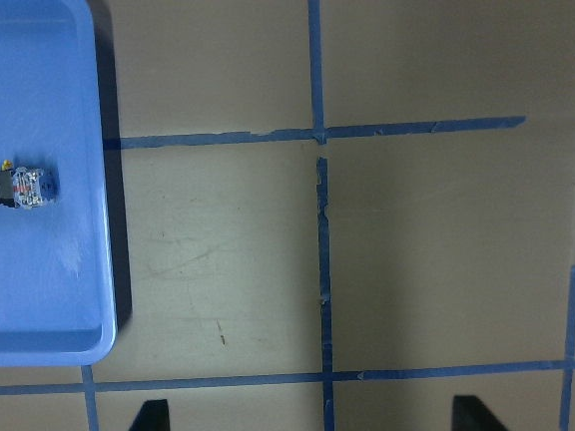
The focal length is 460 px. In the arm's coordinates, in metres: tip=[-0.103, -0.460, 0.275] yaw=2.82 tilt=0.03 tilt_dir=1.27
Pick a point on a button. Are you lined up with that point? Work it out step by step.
Button: pixel (4, 187)
Going straight down, the gripper lands at: (286, 258)
Error right in the picture ≈ -0.243 m
Error up in the picture ≈ 0.074 m
Picture right, in the arm's axes = (cos(yaw), sin(yaw)) = (cos(2.82), sin(2.82)) = (-0.949, 0.316)
Picture up, in the arm's axes = (-sin(yaw), cos(yaw)) = (-0.316, -0.949)
Move = error right × picture right + error up × picture up = -0.243 × (-0.949, 0.316) + 0.074 × (-0.316, -0.949) = (0.207, -0.147) m
Goal = tip + move = (-0.103, -0.460) + (0.207, -0.147) = (0.104, -0.607) m
Distance to move = √(0.207² + (-0.147)²) = 0.254 m
Lined up (within 0.02 m)? 0.254 ≥ 0.02, so no
